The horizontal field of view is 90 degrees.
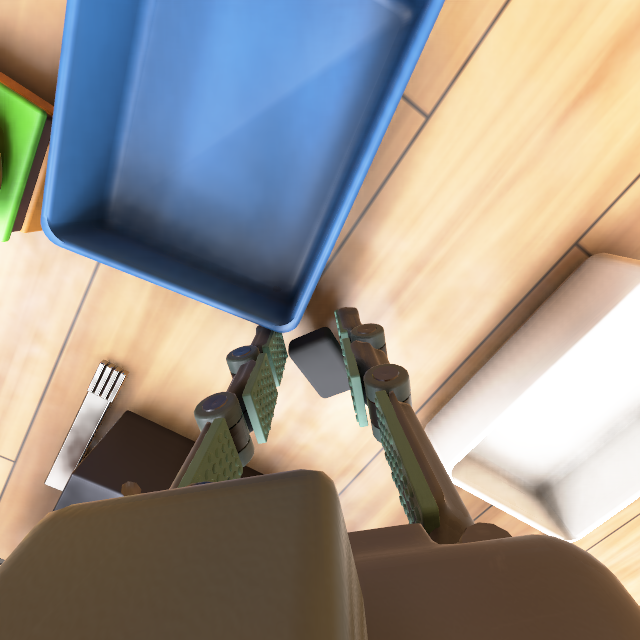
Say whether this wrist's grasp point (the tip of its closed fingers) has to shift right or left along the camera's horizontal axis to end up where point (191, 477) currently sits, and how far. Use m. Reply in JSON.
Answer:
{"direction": "left", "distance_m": 0.029}

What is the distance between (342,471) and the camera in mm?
267

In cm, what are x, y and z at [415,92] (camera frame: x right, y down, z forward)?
(5.0, -12.0, 16.9)

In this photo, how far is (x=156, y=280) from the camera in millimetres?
159

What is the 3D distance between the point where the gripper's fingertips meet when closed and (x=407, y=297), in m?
0.080

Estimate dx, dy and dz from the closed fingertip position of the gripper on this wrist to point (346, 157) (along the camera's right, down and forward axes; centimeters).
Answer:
(2.0, -10.5, 0.5)

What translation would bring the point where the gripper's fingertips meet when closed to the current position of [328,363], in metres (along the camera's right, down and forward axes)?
(0.010, 0.010, 0.018)

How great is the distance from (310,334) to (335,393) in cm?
4.5

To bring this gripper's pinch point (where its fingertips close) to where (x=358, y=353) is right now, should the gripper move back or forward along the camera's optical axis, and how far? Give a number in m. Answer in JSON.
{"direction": "back", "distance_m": 0.040}

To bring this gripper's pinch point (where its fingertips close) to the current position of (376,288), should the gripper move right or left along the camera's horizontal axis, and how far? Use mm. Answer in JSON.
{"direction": "right", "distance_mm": 42}

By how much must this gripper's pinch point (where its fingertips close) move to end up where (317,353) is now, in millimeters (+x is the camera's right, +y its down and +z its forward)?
(4, 3, 13)

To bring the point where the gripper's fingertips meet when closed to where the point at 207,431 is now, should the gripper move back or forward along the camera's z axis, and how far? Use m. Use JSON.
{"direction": "back", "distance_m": 0.067}

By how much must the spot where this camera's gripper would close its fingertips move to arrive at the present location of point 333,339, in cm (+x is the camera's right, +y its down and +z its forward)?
(1.3, -0.5, 1.3)

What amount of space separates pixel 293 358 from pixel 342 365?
30mm

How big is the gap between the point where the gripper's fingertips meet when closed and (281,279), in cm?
5.4

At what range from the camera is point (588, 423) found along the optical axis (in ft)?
0.806

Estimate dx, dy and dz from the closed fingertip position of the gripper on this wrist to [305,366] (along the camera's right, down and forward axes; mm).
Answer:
(-3, 12, 19)

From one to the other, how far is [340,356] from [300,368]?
2.5 cm

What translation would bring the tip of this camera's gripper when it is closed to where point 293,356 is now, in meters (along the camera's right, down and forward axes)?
(-0.010, 0.005, 0.014)

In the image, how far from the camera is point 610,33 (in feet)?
0.527
